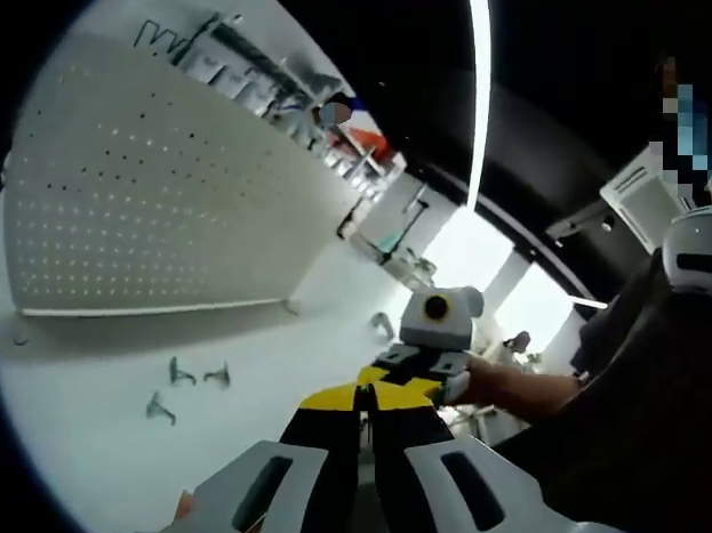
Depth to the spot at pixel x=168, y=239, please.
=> 0.282m
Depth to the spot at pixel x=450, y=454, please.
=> 0.046m
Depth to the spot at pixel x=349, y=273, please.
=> 1.337m
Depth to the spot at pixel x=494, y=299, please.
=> 4.853m
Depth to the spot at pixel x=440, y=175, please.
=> 4.764m
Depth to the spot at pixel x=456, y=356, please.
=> 0.196m
